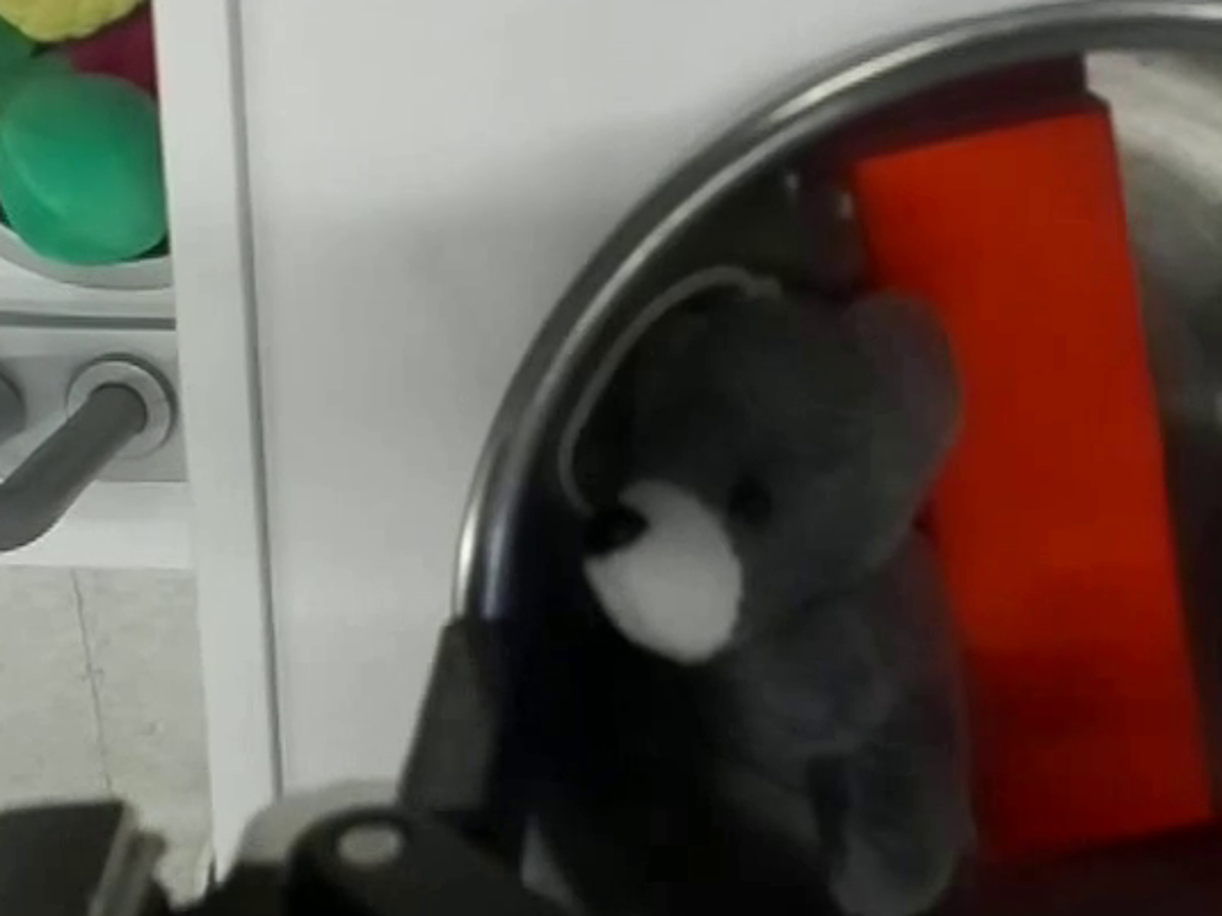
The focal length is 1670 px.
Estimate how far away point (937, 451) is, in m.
0.174
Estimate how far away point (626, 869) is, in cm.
17.1
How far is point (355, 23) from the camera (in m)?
0.194
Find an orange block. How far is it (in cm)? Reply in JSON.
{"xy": [987, 204], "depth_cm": 17.4}
